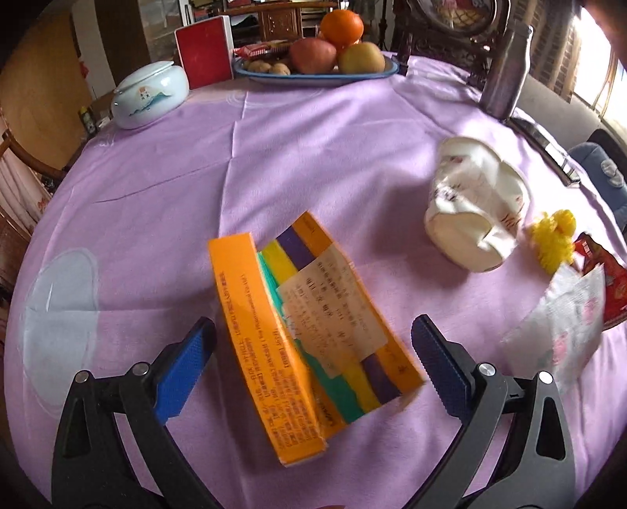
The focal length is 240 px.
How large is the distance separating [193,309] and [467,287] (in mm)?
165

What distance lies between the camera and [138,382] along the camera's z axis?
2.17 inches

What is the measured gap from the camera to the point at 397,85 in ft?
1.027

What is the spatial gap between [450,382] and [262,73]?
42.1 centimetres

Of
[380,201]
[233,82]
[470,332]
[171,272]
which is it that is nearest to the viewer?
[470,332]

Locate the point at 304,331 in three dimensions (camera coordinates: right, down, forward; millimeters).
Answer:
(-4, 36, 103)

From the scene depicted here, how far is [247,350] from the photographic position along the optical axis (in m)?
0.085

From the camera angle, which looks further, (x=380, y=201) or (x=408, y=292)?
(x=380, y=201)

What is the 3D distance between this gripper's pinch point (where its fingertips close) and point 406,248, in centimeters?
6.9

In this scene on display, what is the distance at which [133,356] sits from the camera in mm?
103

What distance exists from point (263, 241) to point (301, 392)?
0.092 meters

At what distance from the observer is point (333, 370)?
93 millimetres

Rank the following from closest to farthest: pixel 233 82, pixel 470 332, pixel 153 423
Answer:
pixel 153 423
pixel 470 332
pixel 233 82

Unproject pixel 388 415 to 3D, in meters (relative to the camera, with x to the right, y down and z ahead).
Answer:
(0.036, 0.079, 0.091)

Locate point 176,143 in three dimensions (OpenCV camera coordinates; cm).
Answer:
(-15.5, -12.2, 22.0)

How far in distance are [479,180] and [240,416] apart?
0.201 m

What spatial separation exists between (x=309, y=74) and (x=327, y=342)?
381 mm

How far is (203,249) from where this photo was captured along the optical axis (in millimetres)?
143

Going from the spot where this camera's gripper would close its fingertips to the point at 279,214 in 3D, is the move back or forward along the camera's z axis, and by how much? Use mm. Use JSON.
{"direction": "forward", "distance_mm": 25}

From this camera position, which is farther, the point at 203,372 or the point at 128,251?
the point at 128,251

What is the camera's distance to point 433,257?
13.8 cm

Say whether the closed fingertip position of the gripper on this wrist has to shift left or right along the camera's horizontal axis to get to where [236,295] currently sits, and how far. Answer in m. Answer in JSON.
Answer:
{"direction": "left", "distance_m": 0.031}

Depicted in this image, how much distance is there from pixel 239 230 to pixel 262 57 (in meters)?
0.350

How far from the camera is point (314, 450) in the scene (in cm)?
7.0

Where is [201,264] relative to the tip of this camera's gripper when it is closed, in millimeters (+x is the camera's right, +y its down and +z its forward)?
(-69, -27, 7)

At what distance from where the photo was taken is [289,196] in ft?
0.541

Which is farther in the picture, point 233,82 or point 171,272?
point 233,82
